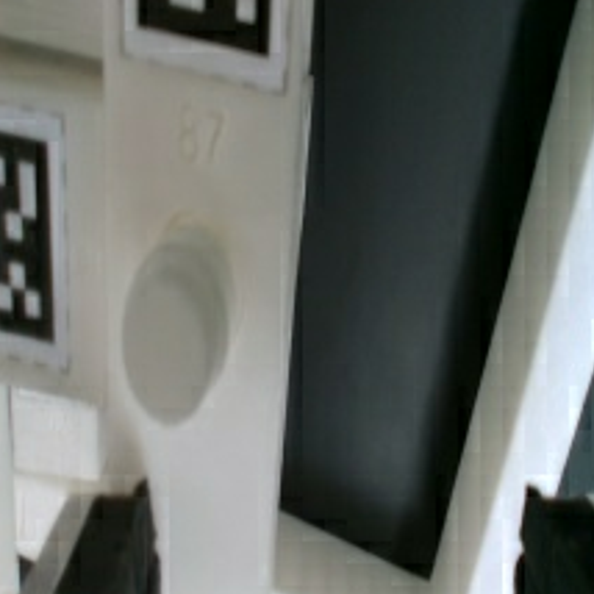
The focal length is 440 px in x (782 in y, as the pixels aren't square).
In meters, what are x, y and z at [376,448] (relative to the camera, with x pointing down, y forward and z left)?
(0.037, 0.191, -0.035)

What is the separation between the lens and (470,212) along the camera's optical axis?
17.0 centimetres

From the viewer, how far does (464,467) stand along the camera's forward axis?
0.184 meters

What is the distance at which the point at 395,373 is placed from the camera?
0.184 m

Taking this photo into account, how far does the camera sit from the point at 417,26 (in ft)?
0.521

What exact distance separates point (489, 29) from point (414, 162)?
3.7 cm

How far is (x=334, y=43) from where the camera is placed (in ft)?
0.530

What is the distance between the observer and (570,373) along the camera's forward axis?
14.7cm

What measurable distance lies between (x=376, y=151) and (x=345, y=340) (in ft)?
0.149

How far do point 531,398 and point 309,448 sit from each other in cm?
8.8

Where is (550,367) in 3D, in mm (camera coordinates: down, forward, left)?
(13, 147, -86)

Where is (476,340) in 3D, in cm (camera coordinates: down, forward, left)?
(1.0, 17.9, -7.4)

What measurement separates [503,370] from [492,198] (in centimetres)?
3.7

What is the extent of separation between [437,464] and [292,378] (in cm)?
6.7

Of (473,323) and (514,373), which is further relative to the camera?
(473,323)

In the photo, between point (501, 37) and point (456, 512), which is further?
point (456, 512)

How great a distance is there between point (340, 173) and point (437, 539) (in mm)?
104

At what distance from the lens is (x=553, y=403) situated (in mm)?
149

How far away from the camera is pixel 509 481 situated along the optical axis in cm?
15.6

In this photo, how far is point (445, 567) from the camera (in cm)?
18.7
